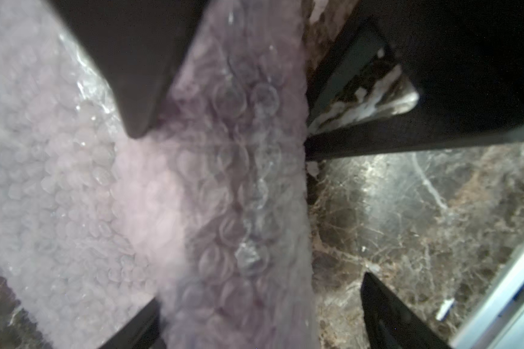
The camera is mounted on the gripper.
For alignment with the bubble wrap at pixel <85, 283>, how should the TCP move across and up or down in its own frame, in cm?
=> Left by 13.7 cm, down by 4.8 cm
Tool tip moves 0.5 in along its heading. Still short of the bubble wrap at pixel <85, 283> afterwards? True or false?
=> True
